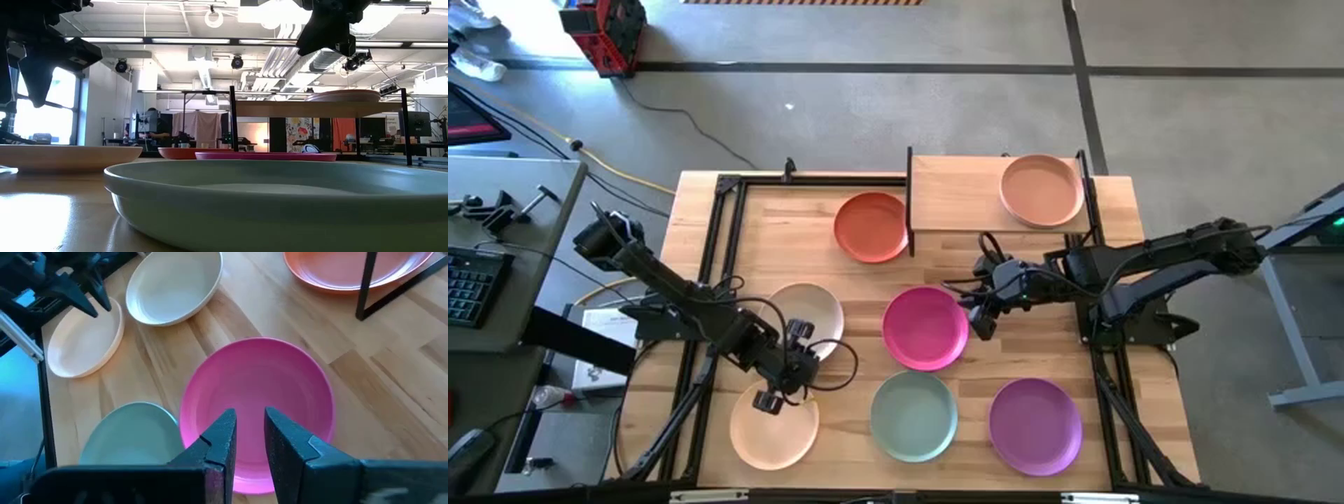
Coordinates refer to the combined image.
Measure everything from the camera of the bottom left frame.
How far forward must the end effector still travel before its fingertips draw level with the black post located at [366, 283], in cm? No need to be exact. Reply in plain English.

In the gripper's forward direction, the gap from the tips to the black post located at [366, 283] measures 17 cm.

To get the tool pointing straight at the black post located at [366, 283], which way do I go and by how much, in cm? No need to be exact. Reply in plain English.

The in-plane displacement between the gripper axis and the black post located at [366, 283] amounts to 14 cm right and 7 cm up.

